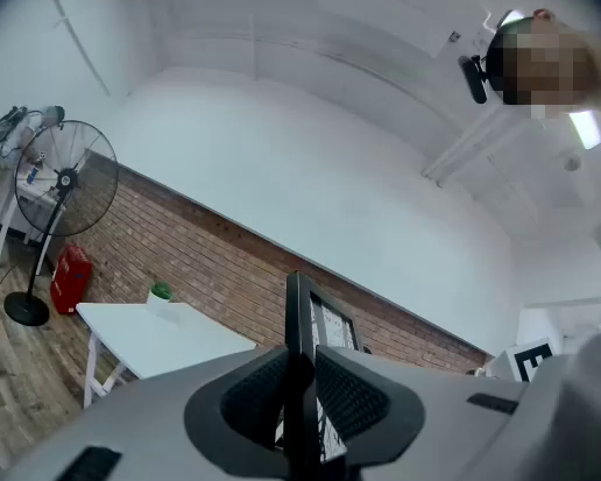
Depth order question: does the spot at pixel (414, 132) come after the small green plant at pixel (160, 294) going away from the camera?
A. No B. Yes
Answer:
B. Yes
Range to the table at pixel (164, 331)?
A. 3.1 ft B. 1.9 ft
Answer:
B. 1.9 ft
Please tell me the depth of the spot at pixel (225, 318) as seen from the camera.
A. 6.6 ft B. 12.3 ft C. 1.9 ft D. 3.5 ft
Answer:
D. 3.5 ft
